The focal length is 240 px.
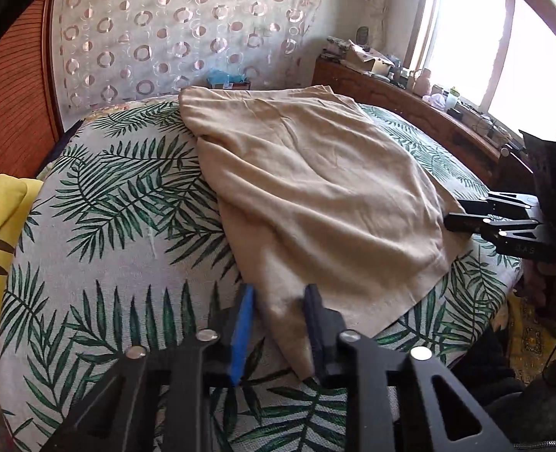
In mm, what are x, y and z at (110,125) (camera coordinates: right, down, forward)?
(-242, -148, 261)

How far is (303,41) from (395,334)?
7.587ft

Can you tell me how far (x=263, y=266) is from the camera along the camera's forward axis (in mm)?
128

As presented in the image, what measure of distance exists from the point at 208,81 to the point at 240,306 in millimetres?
2054

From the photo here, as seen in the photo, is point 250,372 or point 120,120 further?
point 120,120

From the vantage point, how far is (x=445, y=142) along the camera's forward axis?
3.449ft

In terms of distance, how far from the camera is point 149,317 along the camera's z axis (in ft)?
0.351

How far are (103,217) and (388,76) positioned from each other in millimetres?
2008

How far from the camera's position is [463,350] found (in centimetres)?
10.8

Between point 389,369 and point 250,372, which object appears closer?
point 389,369

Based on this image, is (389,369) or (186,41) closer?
(389,369)

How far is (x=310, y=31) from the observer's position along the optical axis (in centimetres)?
160.1

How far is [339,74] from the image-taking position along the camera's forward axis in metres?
1.676

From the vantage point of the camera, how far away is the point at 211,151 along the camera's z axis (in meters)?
0.189

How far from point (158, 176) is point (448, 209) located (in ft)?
0.919

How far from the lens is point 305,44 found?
167.9 centimetres

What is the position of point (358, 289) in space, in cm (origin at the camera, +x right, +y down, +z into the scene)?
(4.8, 3.7, 13.1)
